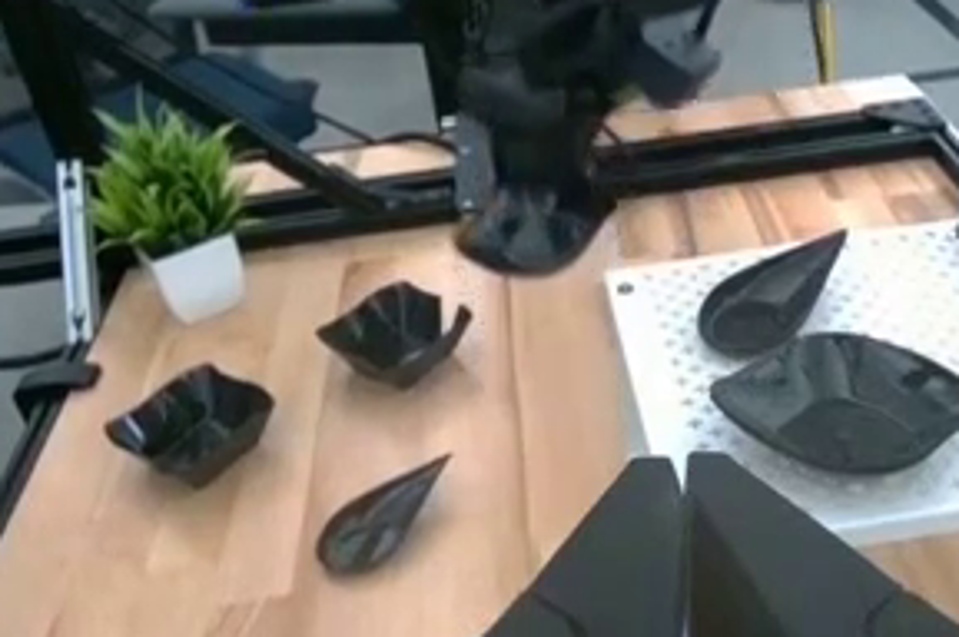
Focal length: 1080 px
Operator: The small green plant at (167,204) would linger in the frame longest under a pan in which direction, left or right?
Robot: left
Operator: Of the right or left border of the picture, which does the small green plant at (167,204) sit nearer to?
Robot: left
